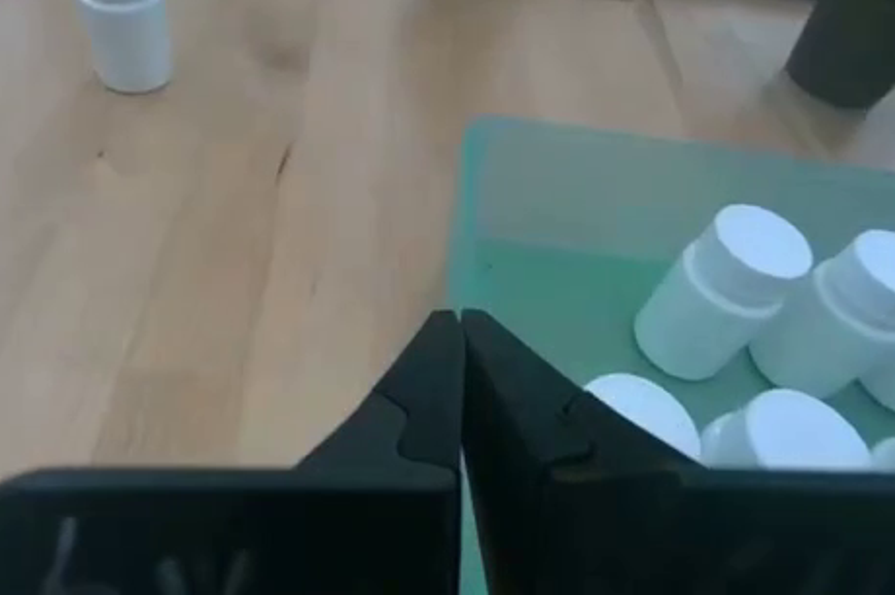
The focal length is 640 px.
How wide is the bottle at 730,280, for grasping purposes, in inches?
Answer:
1.5
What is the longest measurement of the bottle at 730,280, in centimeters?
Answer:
7.6
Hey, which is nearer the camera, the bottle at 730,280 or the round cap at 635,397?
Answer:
round cap
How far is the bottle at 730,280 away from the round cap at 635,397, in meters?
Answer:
0.080
